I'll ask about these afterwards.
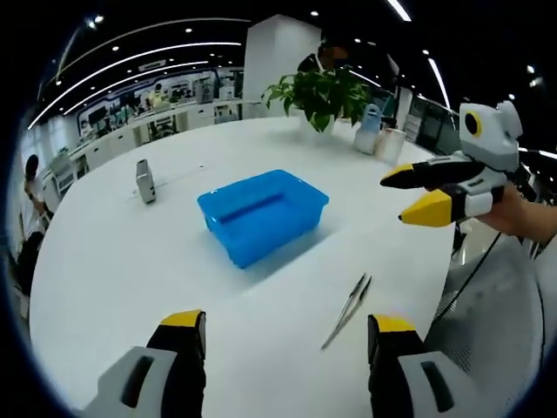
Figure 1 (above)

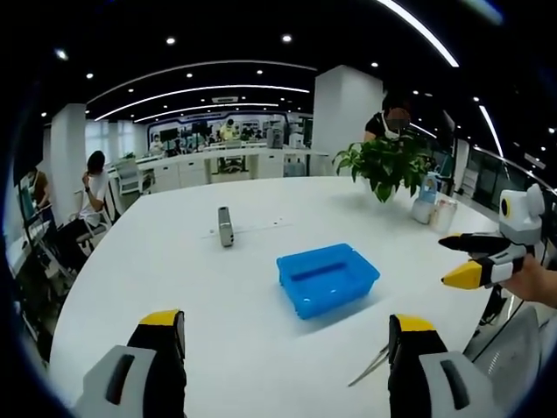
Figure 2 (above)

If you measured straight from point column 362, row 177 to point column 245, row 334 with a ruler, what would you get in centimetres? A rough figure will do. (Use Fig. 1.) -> 46 centimeters
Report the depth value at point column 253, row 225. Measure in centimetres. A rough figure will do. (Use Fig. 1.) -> 29 centimeters
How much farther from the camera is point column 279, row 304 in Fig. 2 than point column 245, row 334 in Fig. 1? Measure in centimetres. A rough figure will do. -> 13 centimeters
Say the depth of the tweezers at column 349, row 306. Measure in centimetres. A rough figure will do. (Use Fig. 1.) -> 20 centimeters
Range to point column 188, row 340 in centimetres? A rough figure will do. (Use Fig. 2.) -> 21 centimeters
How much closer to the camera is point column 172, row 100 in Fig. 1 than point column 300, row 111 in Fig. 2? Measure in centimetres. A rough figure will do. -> 215 centimeters
